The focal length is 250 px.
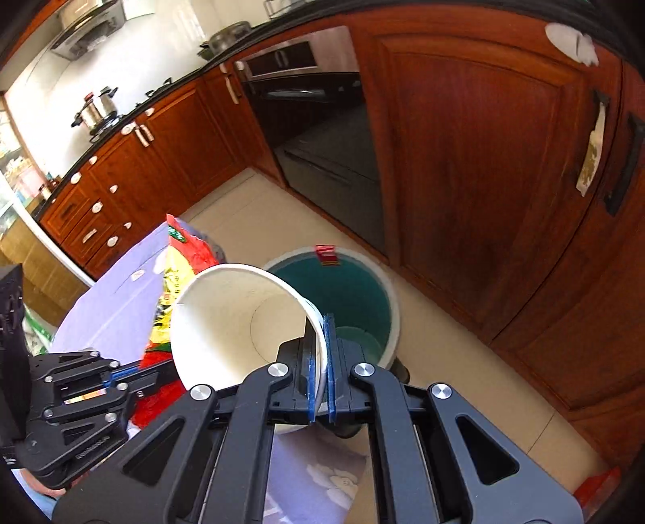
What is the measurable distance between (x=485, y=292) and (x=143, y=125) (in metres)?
1.506

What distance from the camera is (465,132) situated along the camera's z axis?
0.245 meters

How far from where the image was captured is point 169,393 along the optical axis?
13.8 cm

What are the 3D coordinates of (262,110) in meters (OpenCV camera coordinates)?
(-0.191, -0.502, 0.709)

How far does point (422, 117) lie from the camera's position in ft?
0.940

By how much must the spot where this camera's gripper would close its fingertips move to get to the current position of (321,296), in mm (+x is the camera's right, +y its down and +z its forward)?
(4, 28, 300)

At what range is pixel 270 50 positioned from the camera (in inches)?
16.51

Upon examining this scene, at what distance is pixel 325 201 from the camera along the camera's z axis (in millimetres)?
838

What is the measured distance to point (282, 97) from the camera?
1.816 feet

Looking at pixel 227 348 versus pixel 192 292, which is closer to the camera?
pixel 192 292

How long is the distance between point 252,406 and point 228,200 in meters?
1.448

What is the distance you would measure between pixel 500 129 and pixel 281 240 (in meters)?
0.911

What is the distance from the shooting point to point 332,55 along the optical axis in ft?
1.040

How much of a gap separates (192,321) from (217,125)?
138.4 centimetres

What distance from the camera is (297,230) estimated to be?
1.035 meters

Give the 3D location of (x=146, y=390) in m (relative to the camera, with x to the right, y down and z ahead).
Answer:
(-0.109, 0.083, 0.112)

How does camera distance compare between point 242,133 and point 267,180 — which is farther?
point 267,180

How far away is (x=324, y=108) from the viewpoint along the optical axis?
0.454 metres

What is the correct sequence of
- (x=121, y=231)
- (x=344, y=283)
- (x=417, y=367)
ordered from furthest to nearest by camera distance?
(x=121, y=231) > (x=417, y=367) > (x=344, y=283)

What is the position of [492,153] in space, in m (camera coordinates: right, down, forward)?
(0.215, -0.131, 0.230)

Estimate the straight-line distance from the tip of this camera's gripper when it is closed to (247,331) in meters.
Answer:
0.046

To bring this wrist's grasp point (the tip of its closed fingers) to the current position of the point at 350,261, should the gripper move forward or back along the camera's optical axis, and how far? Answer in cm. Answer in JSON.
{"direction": "forward", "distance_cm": 21.5}

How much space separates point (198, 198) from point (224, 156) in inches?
11.71

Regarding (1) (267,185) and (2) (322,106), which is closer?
(2) (322,106)

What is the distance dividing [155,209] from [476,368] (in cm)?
163.1

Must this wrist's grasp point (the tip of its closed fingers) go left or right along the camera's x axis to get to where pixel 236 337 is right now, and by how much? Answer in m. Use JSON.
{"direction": "left", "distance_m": 0.049}

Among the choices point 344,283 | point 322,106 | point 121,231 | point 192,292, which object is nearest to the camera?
point 192,292
